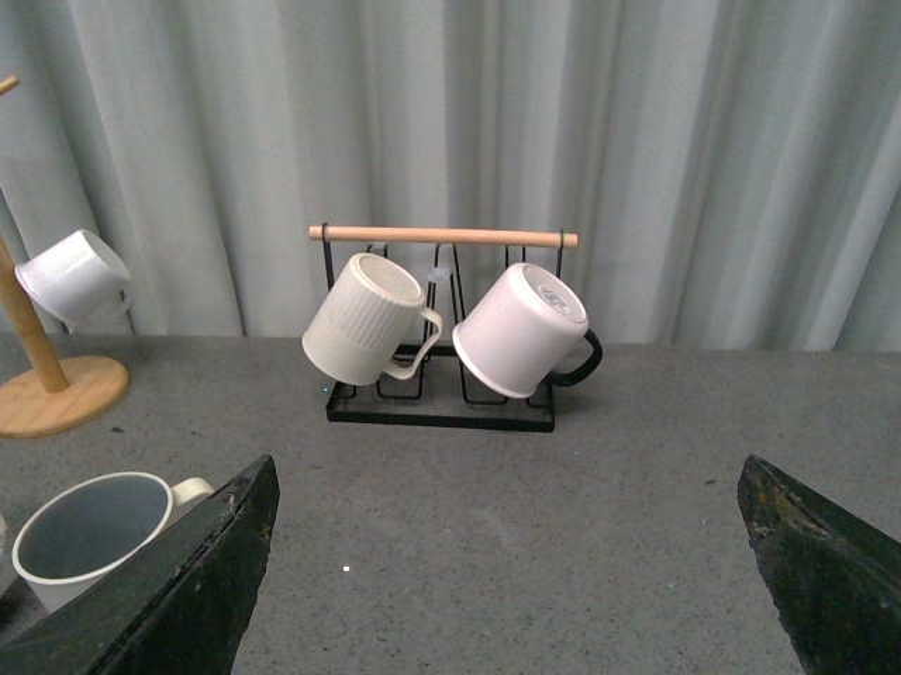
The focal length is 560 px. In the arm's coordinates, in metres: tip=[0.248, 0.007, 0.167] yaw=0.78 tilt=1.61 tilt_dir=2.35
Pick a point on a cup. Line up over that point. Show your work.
Cup: pixel (373, 303)
Going straight down, the gripper lands: below the image
Offset right in the image ~ -0.078 m
Offset up in the image ~ 0.350 m
Image right, in the arm's axes = (cos(yaw), sin(yaw)) = (cos(0.78), sin(0.78)) = (0.711, 0.703)
Image up, in the arm's axes = (-sin(yaw), cos(yaw)) = (-0.703, 0.711)
Move = offset right * image right + offset up * image up = -0.078 * (0.711, 0.703) + 0.350 * (-0.703, 0.711) = (-0.302, 0.194) m
New position = tip + move = (0.248, 0.007) + (-0.302, 0.194) = (-0.054, 0.201) m
Distance to move = sqrt((-0.302)**2 + 0.194**2) = 0.359 m
Lined up before the move (within 0.02 m)? 0.359 >= 0.02, so no
